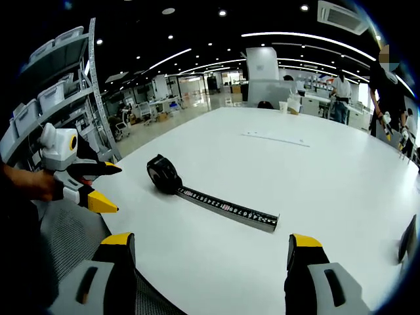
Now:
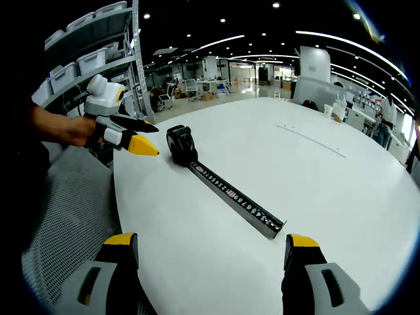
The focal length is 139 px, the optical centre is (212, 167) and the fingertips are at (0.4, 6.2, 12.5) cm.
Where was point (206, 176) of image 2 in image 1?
[197, 198]
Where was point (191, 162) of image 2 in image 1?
[178, 188]
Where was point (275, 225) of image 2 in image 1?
[271, 220]
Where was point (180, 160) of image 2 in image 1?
[167, 189]
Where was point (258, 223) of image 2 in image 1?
[257, 223]
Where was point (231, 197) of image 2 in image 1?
[227, 210]
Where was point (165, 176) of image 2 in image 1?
[154, 207]
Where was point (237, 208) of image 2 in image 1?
[235, 217]
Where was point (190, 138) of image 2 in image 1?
[172, 167]
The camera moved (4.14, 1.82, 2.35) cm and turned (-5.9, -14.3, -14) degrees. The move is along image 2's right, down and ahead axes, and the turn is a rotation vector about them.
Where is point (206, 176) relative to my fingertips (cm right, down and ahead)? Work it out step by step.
Match in image 1: (197, 198)
Lens distortion: small
Without the rotation = (197, 198) rotated by (5.9, 14.3, 14) degrees = (226, 183)
Parallax in x = 226 - 206 = 20 px
Pixels from centre = 226 - 212 = 14 px
Depth = (focal length · move right - pixels from centre · move ahead) / parallax = (139 · 4.14 - 14 · 2.35) / 20 = (575.46 - 32.9) / 20 = 542.56 / 20 = 27.1 cm
Right of the camera = (x - centre x) · depth / focal length = (206 - 212) · 27.1 / 139 = -1.2 cm
Down from the camera = (y - centre y) · depth / focal length = (176 - 167) · 27.1 / 139 = 1.8 cm
From the fingertips = (right, down, depth) - fingertips = (-1.2, 1.8, 27.1) - (0.4, 6.2, 12.5) = (-1.6, -4.4, 14.6) cm
Between the fingers? no
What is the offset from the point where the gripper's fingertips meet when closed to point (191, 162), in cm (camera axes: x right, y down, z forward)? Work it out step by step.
Match in image 1: (178, 188)
Lens distortion: too large to triangulate
Estimated depth ≈ 31.6 cm
Right of the camera ≈ -4.6 cm
Down from the camera ≈ -1.2 cm
From the fingertips = (right, down, depth) - fingertips = (-4.6, -1.2, 31.6) - (0.4, 6.2, 12.5) = (-5.0, -7.4, 19.1) cm
Between the fingers? no
